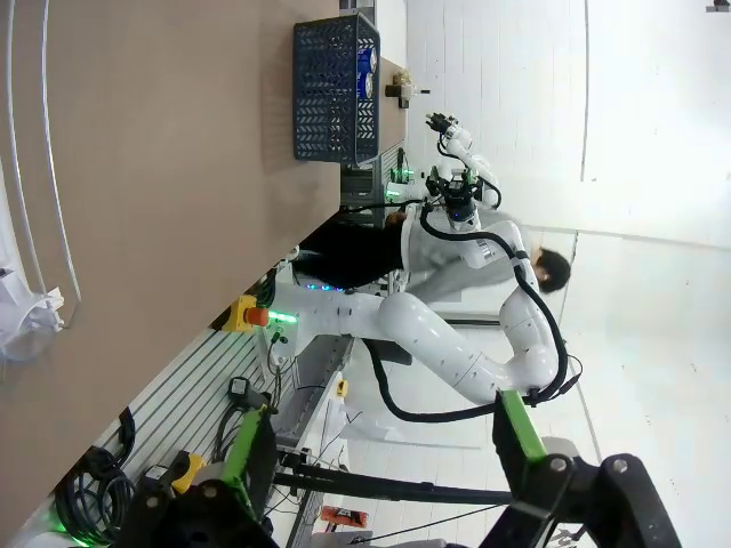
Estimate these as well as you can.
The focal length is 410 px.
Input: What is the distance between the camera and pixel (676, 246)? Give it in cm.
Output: 410.2 cm
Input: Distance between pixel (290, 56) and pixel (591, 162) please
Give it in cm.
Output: 440.2 cm
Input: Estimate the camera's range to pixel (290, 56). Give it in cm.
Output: 67.2 cm
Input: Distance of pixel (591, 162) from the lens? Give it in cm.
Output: 406.3 cm
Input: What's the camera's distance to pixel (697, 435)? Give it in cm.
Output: 312.4 cm
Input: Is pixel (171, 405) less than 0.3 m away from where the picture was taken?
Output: no
